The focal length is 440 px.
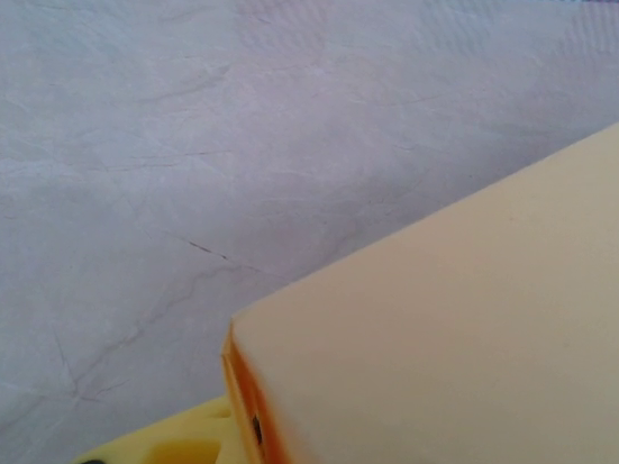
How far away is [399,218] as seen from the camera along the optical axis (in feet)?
0.665

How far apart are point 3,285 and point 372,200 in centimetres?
15.4

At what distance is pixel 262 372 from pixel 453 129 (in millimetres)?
219

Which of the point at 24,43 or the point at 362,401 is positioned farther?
the point at 24,43

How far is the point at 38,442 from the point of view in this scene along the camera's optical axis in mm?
125

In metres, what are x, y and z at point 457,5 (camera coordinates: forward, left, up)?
(0.374, -0.124, 0.190)

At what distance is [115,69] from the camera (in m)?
0.254

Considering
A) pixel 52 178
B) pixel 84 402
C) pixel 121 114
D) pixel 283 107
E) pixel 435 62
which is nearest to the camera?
pixel 84 402

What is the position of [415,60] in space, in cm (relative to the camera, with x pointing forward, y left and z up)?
(30.3, -7.2, 11.6)

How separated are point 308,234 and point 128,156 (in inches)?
3.71

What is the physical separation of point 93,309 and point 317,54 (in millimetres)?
214

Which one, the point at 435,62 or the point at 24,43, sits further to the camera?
the point at 435,62

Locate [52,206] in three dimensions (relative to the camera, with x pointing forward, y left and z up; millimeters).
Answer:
(183, 108, 11)

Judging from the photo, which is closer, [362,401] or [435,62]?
[362,401]

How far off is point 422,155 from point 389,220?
55 mm

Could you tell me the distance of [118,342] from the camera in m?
0.148

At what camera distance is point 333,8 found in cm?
34.1

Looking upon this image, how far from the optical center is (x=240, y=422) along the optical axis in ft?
0.234

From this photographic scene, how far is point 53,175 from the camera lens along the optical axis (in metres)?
0.194

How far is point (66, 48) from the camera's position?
261mm

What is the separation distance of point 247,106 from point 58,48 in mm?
121

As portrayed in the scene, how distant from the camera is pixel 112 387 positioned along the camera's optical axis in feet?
0.453

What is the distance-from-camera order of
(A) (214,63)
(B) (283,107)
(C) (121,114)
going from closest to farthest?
(C) (121,114)
(B) (283,107)
(A) (214,63)
